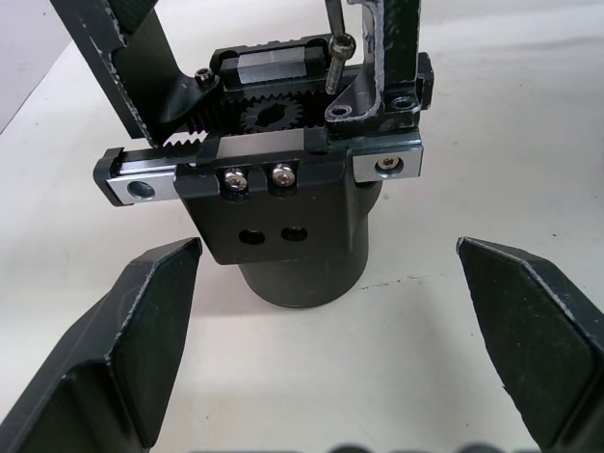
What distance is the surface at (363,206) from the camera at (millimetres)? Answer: 94 mm.
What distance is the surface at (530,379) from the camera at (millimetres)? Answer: 73 mm.
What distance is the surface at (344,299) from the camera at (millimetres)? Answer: 129 mm.
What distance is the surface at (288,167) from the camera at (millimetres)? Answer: 76 mm.
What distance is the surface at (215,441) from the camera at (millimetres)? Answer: 106 mm.
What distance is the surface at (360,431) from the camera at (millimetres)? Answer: 103 mm.
